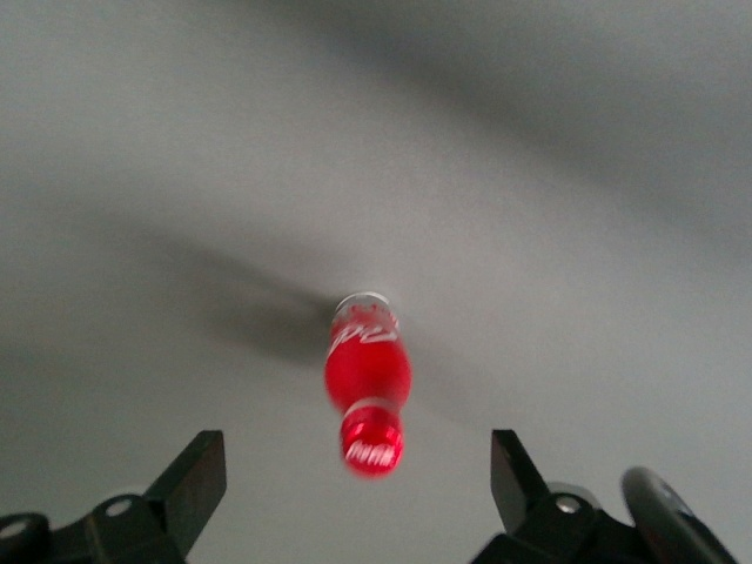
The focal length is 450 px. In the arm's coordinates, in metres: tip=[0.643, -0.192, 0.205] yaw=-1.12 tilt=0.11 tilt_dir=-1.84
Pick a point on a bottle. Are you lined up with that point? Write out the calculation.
Bottle: at (367, 373)
Where the gripper would land: (349, 345)
Gap right in the image ~ 0.008 m
Gap up in the image ~ -0.006 m
Image right, in the arm's axes = (cos(yaw), sin(yaw)) = (cos(-1.12), sin(-1.12)) = (0.436, -0.900)
Image up, in the arm's axes = (-sin(yaw), cos(yaw)) = (0.900, 0.436)
Move = gap right * image right + gap up * image up = 0.008 * (0.436, -0.900) + (-0.006) * (0.900, 0.436) = (-0.002, -0.010) m
Target = tip + move = (0.643, -0.192) + (-0.002, -0.010) = (0.641, -0.202) m
Length of the move = sqrt((-0.002)**2 + (-0.010)**2) = 0.010 m
Lined up (within 0.02 m)? 0.010 < 0.02, so yes
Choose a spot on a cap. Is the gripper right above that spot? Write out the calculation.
Cap: at (371, 428)
Where the gripper would land: (349, 345)
Gap right in the image ~ 0.008 m
Gap up in the image ~ -0.012 m
Image right, in the arm's axes = (cos(yaw), sin(yaw)) = (cos(-1.12), sin(-1.12)) = (0.436, -0.900)
Image up, in the arm's axes = (-sin(yaw), cos(yaw)) = (0.900, 0.436)
Move = gap right * image right + gap up * image up = 0.008 * (0.436, -0.900) + (-0.012) * (0.900, 0.436) = (-0.007, -0.012) m
Target = tip + move = (0.643, -0.192) + (-0.007, -0.012) = (0.636, -0.204) m
Length of the move = sqrt((-0.007)**2 + (-0.012)**2) = 0.014 m
Lined up (within 0.02 m)? 0.014 < 0.02, so yes
